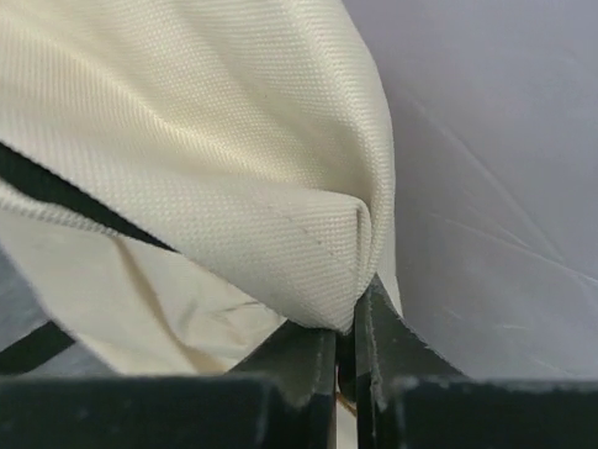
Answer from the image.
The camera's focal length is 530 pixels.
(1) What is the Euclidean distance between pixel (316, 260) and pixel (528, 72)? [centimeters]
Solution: 8.8 centimeters or so.
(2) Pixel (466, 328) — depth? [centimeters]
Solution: 27.9 centimeters from the camera.
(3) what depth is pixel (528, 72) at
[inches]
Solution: It's roughly 5.7 inches from the lens.
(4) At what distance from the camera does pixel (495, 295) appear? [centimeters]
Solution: The depth is 23.7 centimeters.
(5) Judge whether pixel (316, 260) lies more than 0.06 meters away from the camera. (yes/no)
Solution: yes
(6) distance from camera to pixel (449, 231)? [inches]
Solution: That's 9.0 inches.
